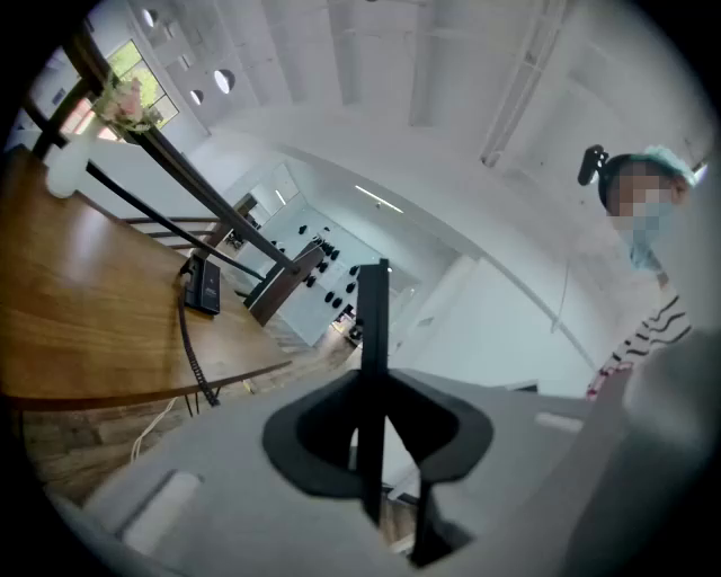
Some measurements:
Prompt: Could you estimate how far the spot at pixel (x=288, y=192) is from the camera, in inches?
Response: 154.0 in

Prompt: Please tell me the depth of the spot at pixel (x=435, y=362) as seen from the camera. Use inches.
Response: 46.7 in

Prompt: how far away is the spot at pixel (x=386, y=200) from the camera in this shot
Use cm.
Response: 185.8 cm

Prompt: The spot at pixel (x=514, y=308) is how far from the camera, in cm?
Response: 123.8 cm

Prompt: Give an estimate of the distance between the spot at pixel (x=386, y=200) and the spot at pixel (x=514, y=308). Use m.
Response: 1.741 m

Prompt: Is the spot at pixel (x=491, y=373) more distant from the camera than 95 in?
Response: No

